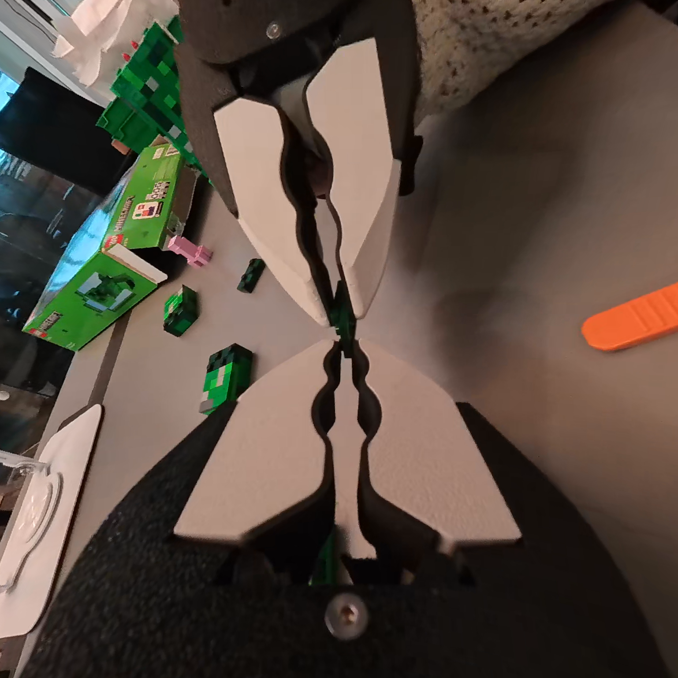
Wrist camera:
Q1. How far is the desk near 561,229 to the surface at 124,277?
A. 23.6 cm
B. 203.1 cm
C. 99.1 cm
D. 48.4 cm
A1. D. 48.4 cm

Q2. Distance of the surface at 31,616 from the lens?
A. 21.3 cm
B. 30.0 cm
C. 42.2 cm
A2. B. 30.0 cm

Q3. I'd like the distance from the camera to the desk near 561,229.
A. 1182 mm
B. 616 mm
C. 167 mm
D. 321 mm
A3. C. 167 mm

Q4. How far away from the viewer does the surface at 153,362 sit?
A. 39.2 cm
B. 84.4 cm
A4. A. 39.2 cm

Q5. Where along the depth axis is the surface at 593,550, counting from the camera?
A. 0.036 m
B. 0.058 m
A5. B. 0.058 m

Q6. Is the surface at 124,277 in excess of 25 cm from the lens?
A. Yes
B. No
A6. A. Yes

